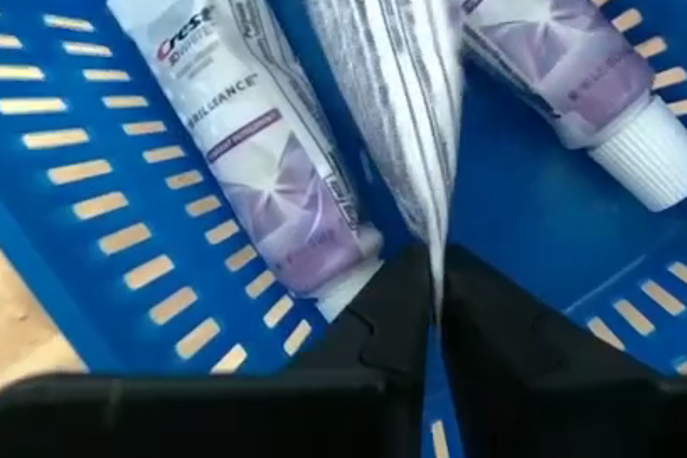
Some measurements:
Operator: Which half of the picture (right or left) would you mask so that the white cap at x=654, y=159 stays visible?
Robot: left
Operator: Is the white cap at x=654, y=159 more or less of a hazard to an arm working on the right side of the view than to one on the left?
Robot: more
